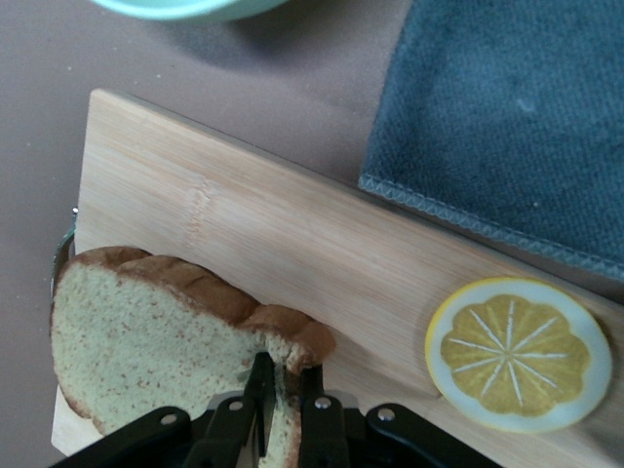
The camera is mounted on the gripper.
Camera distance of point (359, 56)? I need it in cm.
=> In camera coordinates, point (359, 56) has a depth of 13.9cm.
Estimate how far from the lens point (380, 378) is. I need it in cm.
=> Point (380, 378) appears at a camera distance of 15.4cm.
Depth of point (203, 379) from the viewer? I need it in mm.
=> Point (203, 379) has a depth from the camera of 162mm.
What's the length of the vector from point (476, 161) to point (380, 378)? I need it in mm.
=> Measured in 3D, the distance from point (476, 161) to point (380, 378) is 92mm.
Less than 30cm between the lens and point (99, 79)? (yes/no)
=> yes
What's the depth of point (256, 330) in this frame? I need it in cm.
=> The depth of point (256, 330) is 14.7cm.
